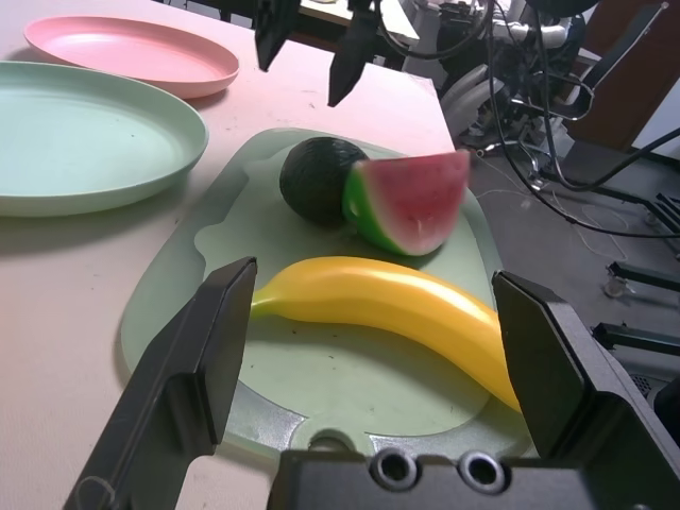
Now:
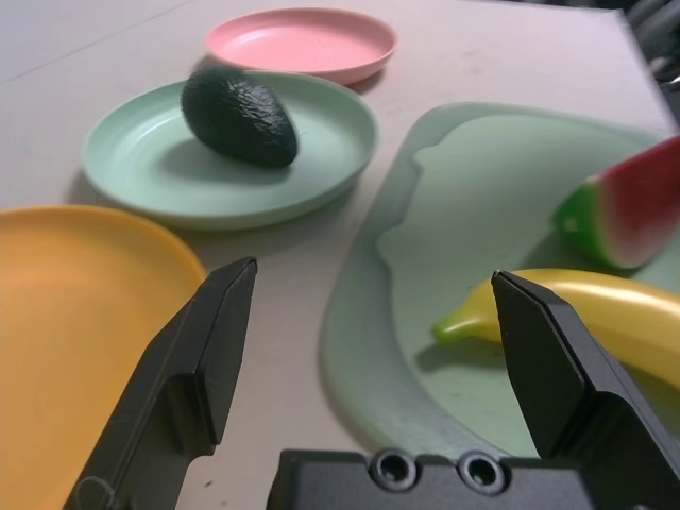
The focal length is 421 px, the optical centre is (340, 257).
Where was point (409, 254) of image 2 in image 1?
[226, 248]
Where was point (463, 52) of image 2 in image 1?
[302, 89]
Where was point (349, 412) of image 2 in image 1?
hidden
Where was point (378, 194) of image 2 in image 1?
[204, 196]
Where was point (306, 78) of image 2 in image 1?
[140, 83]
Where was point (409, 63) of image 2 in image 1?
[251, 90]
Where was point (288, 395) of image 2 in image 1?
[77, 375]
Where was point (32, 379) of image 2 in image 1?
out of view
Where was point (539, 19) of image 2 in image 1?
[369, 74]
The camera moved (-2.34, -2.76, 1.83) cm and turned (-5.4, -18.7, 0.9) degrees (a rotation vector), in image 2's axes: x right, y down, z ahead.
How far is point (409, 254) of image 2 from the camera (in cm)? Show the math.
In image 1: (226, 248)
Lens distortion: small
Corrected for the turn = (226, 248) rotated by (5.4, 18.7, -0.9) degrees = (366, 209)
Parallax in y = 209 - 254 = -45 px
Pixels from centre = 209 - 257 = -48 px
Depth = (focal length × move down - pixels from centre × move ahead) / parallax = (421 × (-2.76) - (-48) × 1.83) / (-45) = (-1161.96 - (-87.84)) / (-45) = -1074.12 / (-45) = 23.9 cm
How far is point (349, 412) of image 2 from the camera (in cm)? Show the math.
In image 1: hidden, so can't triangulate
Depth ≈ 17.3 cm
